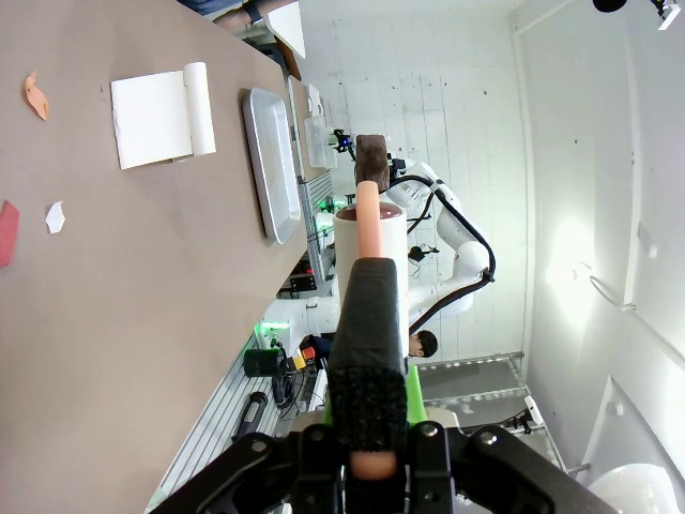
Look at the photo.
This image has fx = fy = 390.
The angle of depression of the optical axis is 7°.
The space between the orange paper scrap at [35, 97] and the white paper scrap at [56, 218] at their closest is 0.076 m.
